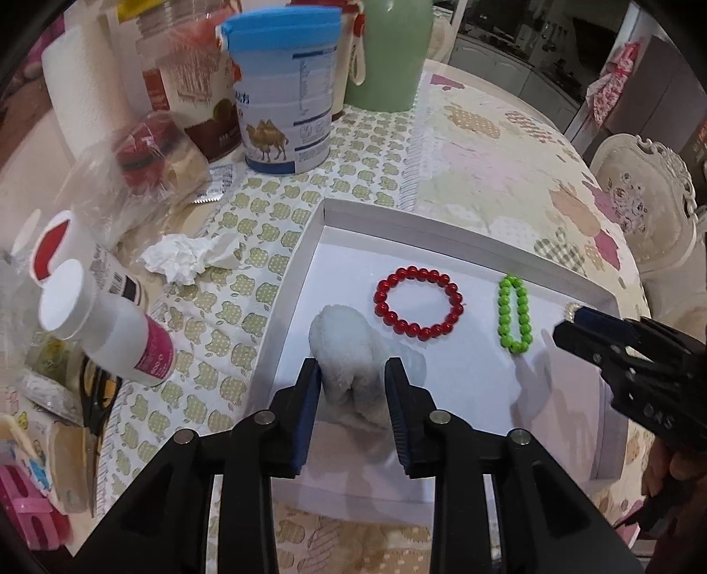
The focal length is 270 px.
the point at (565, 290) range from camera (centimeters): 22.3
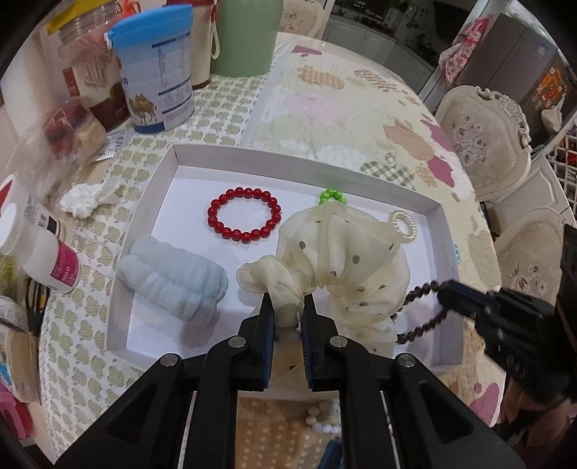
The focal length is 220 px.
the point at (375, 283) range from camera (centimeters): 11.3
